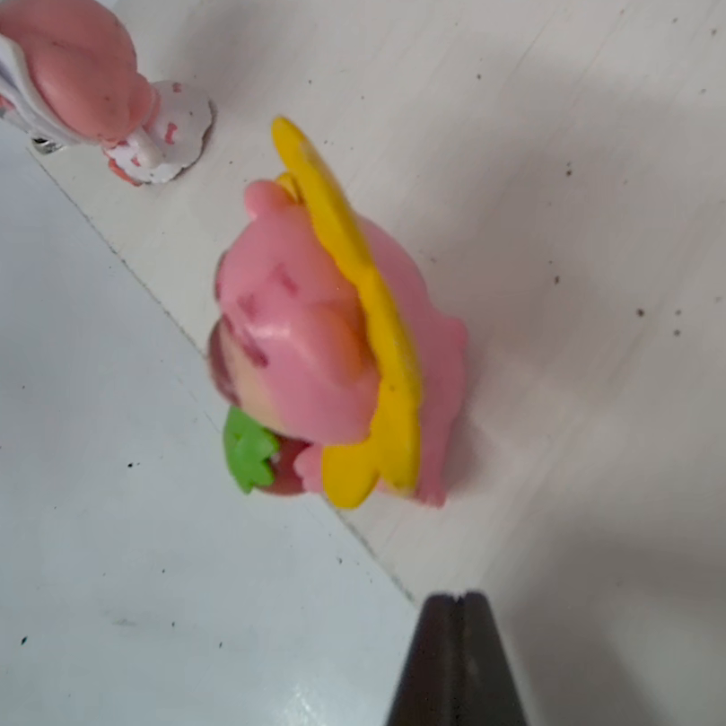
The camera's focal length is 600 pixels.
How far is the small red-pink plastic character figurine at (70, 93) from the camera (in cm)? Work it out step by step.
True size ≈ 3.7 cm
Edges: (48, 141), (110, 10)
Apparent size = √((110 − 48)² + (141 − 10)²) = 145 px
Distance from the camera = focal length × true size ÷ apparent size = 600 × 3.7 ÷ 145 = 15.3 cm
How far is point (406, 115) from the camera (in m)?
0.16
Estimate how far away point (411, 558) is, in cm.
11.5
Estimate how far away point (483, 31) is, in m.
0.15
